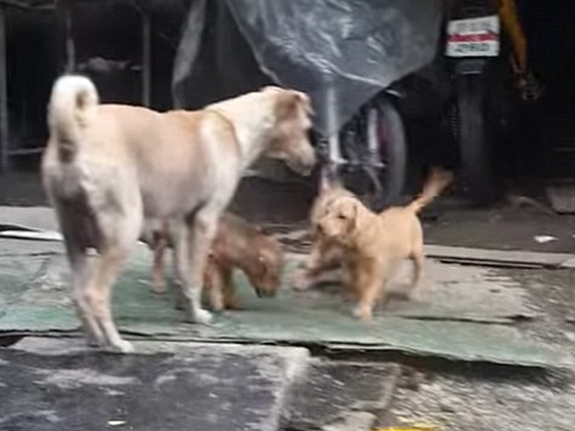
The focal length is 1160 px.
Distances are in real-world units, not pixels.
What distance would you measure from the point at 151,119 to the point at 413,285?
985 millimetres

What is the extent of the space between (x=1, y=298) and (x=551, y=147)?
9.11 ft

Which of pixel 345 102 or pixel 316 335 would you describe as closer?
pixel 316 335

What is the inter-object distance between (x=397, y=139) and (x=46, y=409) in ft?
6.88

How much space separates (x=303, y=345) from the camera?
8.64ft

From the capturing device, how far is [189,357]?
7.98ft

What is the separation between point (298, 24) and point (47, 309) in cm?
144

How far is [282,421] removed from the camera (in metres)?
2.21

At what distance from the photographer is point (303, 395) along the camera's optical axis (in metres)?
2.38

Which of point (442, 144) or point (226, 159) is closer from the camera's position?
point (226, 159)

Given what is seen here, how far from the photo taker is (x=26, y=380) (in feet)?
7.43

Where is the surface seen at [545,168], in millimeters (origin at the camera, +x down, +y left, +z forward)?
(-197, -1087, 4850)

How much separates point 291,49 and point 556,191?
4.76 feet

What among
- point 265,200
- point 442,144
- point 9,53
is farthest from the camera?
point 442,144

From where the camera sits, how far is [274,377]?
7.63 feet

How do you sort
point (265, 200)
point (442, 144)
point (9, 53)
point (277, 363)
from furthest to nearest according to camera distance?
point (442, 144)
point (265, 200)
point (9, 53)
point (277, 363)

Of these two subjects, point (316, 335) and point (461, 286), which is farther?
point (461, 286)

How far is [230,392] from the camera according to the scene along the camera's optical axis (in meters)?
2.22

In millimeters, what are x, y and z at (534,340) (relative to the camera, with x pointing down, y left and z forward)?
(311, -613, 2854)

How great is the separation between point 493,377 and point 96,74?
1349 millimetres

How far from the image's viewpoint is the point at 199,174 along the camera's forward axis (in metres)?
2.72

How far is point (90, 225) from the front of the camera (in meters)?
2.40

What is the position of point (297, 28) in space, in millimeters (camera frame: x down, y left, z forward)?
(-609, -32, 3764)
